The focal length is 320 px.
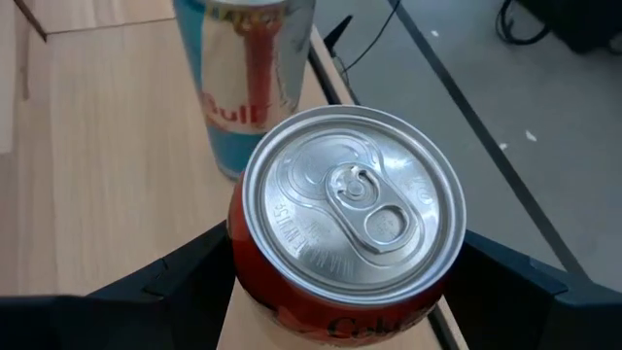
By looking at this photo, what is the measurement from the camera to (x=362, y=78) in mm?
1463

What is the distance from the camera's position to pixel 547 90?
158.7 cm

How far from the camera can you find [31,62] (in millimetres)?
290

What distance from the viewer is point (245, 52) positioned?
4.37 inches

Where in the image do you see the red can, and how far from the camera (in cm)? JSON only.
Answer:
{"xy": [351, 224], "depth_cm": 7.0}

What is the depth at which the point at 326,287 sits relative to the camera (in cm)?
6.5

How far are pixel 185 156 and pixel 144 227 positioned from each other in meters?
0.06

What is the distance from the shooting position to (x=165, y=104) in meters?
0.24

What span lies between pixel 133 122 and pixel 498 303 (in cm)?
23.9

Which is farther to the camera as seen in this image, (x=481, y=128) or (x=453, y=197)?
(x=481, y=128)

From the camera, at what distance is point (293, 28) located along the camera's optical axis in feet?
0.36

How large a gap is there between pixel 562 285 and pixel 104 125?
0.848 feet

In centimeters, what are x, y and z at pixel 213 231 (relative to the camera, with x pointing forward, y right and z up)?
(9.3, -2.8, -1.6)

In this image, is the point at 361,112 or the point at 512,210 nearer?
the point at 361,112

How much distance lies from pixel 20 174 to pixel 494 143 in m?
1.57

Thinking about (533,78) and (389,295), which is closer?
(389,295)

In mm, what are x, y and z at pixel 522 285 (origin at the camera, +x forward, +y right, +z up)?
(66, 45, -23)

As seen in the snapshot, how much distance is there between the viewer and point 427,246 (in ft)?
0.23
